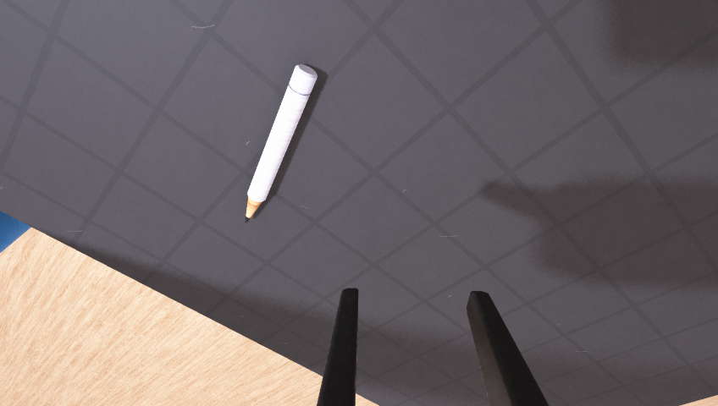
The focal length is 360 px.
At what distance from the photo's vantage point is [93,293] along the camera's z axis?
152.6 centimetres

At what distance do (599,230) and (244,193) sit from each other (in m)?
0.201

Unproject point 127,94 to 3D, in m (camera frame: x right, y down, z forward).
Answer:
(-0.109, -0.051, 0.171)

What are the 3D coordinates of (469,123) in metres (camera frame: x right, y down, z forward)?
(0.052, -0.038, 0.171)

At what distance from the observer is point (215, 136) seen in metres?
0.182

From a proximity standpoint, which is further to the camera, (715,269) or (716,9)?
(715,269)

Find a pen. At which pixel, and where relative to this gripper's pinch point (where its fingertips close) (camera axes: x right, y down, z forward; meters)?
(280,135), offset (-0.052, -0.059, 0.063)

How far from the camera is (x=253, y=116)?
17.5 cm

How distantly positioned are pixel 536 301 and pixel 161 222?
0.806 ft

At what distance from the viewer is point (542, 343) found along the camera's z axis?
273 millimetres

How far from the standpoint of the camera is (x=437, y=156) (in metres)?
0.183

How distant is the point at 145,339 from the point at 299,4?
1.994 m

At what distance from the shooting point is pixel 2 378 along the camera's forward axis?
202.2 centimetres

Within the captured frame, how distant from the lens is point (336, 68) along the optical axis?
15.9 cm

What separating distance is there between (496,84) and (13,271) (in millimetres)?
1980

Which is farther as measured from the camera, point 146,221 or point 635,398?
point 635,398

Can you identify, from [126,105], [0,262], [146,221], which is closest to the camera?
[126,105]

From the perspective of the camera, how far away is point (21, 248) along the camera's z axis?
54.46 inches
